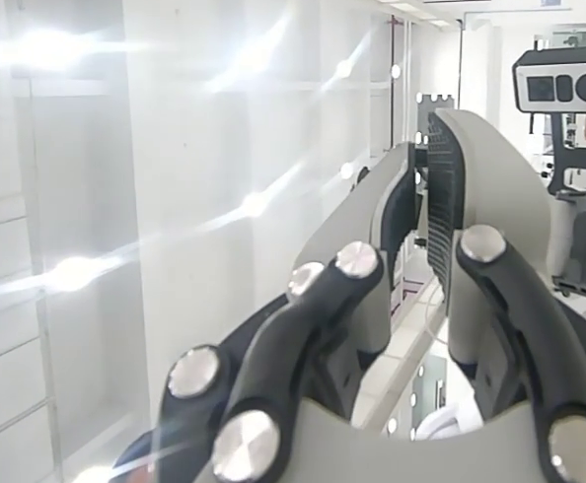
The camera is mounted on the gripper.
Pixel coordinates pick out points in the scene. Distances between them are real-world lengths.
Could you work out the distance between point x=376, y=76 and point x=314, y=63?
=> 1.4 metres.
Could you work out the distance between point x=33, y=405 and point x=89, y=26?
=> 3.4 metres.
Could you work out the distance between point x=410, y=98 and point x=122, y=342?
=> 5.4 metres.
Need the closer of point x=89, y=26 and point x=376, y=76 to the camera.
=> Point x=89, y=26.
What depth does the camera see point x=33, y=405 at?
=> 5.0 metres.
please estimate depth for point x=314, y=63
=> 6.0 metres.
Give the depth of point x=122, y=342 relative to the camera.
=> 5.2 metres.
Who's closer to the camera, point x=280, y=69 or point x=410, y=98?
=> Point x=280, y=69.
